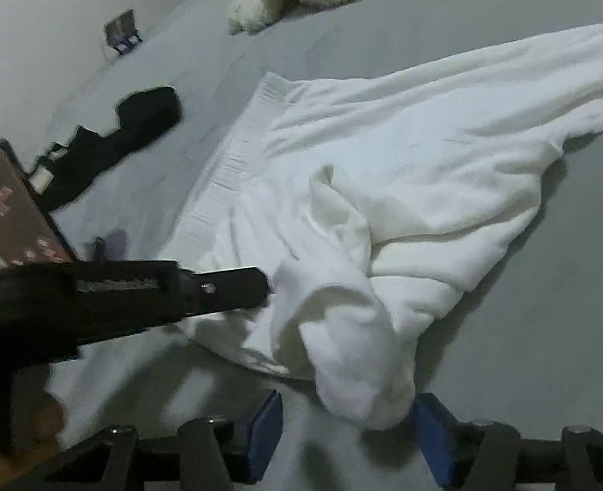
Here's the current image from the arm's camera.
Of the point at (x=356, y=407) and the point at (x=52, y=444), the one in front from the camera's view is the point at (x=356, y=407).
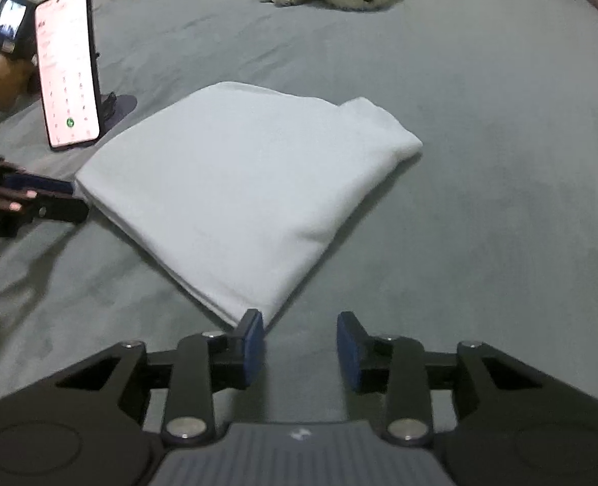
Of the point at (x=61, y=325) and the point at (x=29, y=462), the one in front from the camera's view is the point at (x=29, y=462).
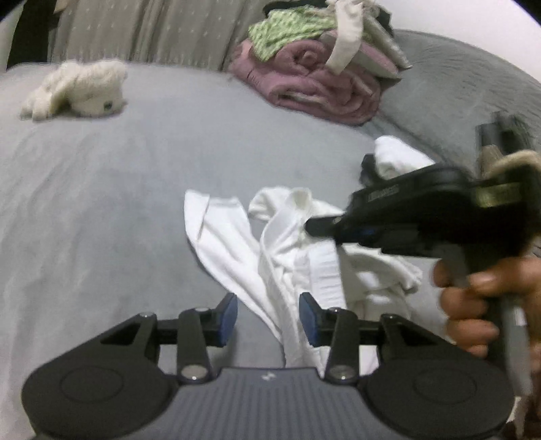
Of the point at (x=199, y=270) and the point at (x=88, y=59), the one in front from the camera's view is the point at (x=199, y=270).
